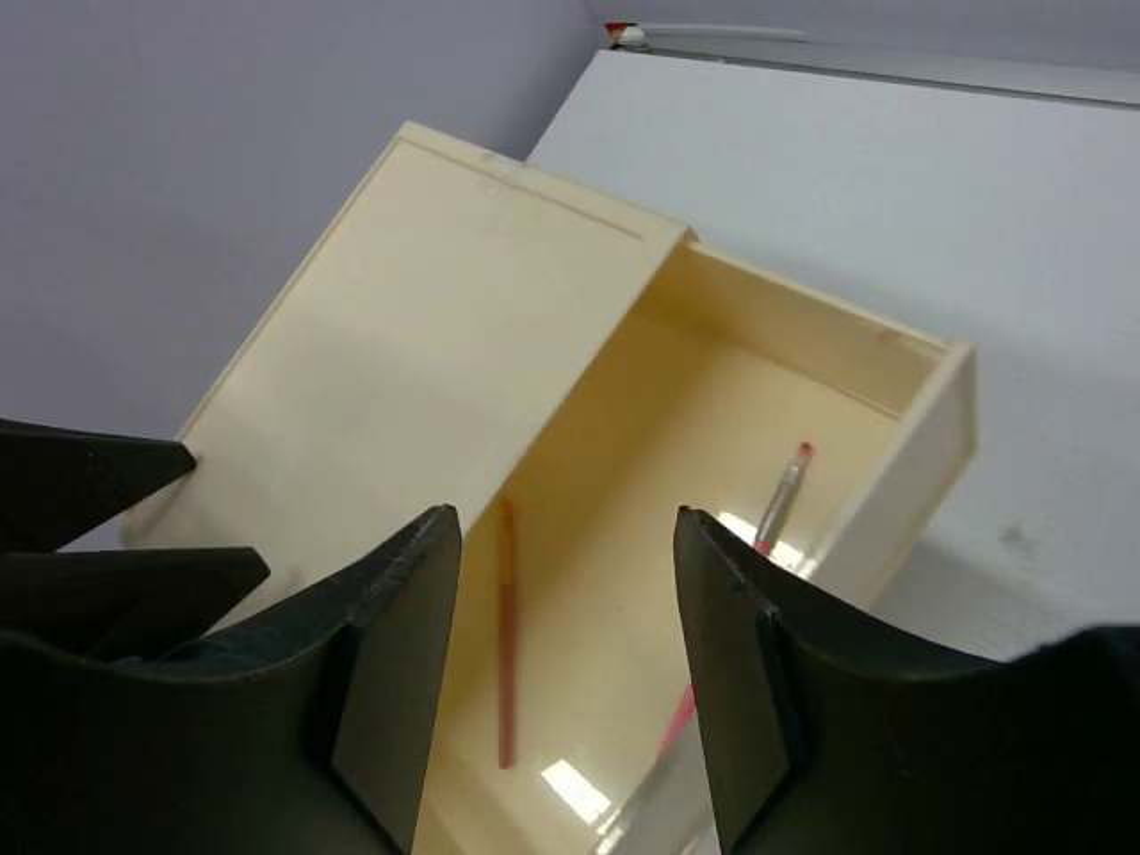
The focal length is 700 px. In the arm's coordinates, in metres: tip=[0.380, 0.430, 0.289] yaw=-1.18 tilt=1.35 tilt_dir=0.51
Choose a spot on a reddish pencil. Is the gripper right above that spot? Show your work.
Reddish pencil: at (508, 631)
Going straight down, the gripper lands at: (822, 670)
Error right in the image ≈ -0.088 m
Error up in the image ≈ 0.002 m
Image right, in the arm's axes = (cos(yaw), sin(yaw)) = (cos(-1.18), sin(-1.18)) = (0.381, -0.925)
Image up, in the arm's axes = (-sin(yaw), cos(yaw)) = (0.925, 0.381)
Move = error right · image right + error up · image up = -0.088 · (0.381, -0.925) + 0.002 · (0.925, 0.381) = (-0.032, 0.082) m
Target = tip + move = (0.380, 0.430) + (-0.032, 0.082) = (0.348, 0.512) m
Distance to move = √((-0.032)² + 0.082²) = 0.088 m
Lined up (within 0.02 m)? 0.088 ≥ 0.02, so no
